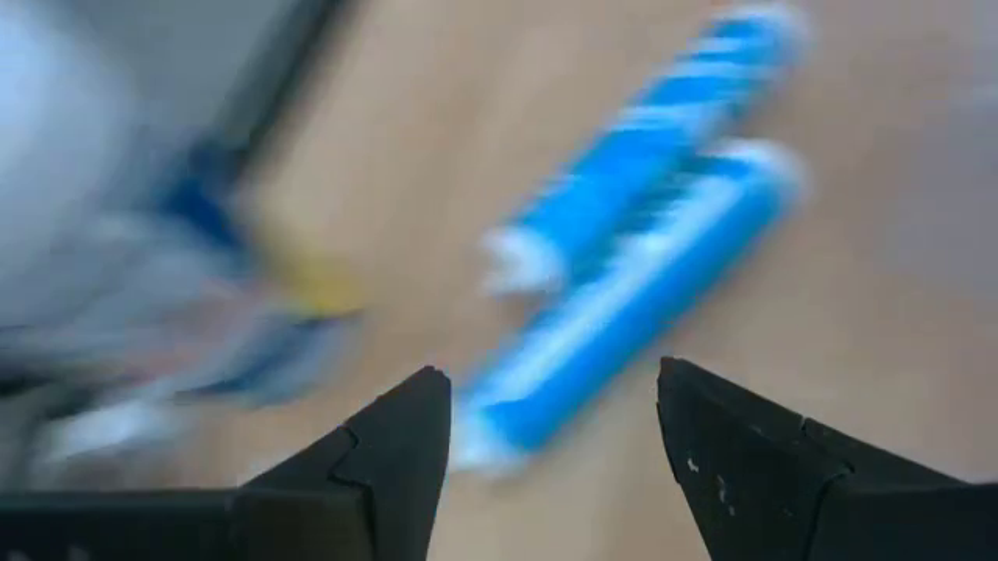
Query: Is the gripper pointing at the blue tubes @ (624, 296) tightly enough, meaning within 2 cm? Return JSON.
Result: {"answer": false}
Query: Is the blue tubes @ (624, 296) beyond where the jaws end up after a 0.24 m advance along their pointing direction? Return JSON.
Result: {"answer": false}
